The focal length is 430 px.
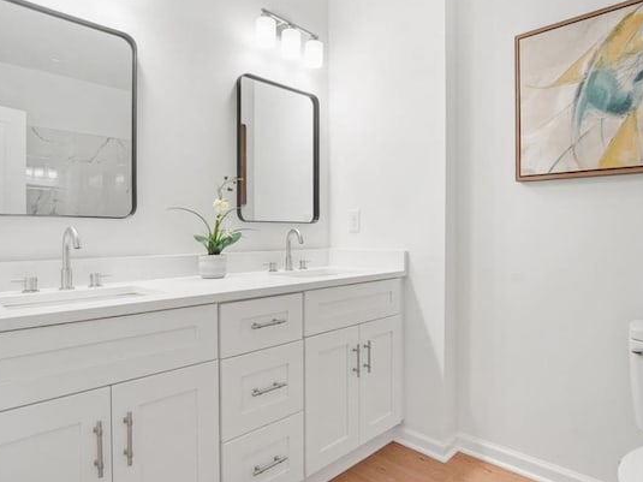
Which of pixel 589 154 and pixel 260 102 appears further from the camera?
pixel 260 102

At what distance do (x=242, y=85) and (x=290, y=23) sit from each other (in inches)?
18.9

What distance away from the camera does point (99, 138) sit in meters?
1.60

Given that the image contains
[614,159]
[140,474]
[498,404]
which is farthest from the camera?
[498,404]

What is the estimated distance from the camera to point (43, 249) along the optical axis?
1486 mm

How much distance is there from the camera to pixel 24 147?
144 centimetres

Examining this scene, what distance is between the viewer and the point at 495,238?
1.94m

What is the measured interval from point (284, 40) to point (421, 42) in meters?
0.69

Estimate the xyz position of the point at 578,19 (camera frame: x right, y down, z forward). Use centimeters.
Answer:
(103, -89, 168)

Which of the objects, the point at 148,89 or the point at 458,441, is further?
the point at 458,441

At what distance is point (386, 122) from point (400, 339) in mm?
1109

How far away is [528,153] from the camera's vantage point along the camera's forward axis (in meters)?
1.82

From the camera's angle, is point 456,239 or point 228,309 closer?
point 228,309

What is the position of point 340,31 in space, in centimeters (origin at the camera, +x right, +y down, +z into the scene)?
(11, -119, 241)

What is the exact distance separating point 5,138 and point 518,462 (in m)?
2.35

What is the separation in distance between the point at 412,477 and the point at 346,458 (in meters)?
0.29

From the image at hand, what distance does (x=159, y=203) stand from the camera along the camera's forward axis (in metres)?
1.77

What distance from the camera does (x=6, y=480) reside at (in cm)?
97

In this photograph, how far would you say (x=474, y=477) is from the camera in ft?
6.00

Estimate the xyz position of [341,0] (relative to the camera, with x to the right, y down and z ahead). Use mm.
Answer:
(117, -1361, 2398)

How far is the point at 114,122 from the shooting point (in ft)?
5.37

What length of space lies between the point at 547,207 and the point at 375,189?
32.3 inches

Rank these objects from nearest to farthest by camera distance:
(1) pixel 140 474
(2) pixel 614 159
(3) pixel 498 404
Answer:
(1) pixel 140 474 → (2) pixel 614 159 → (3) pixel 498 404
